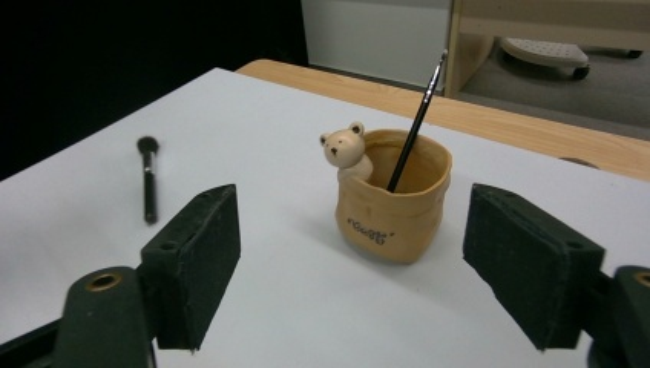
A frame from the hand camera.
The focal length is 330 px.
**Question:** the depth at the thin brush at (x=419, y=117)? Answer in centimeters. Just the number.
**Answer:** 23.8

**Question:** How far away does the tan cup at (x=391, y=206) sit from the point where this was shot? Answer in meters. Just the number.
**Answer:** 0.212

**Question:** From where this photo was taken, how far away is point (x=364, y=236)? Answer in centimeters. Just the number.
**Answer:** 24.8

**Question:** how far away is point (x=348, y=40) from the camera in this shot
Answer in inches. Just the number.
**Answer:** 61.7

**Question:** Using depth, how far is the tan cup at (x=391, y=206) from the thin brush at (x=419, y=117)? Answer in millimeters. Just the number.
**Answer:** 72

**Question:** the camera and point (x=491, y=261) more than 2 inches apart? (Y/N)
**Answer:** Y

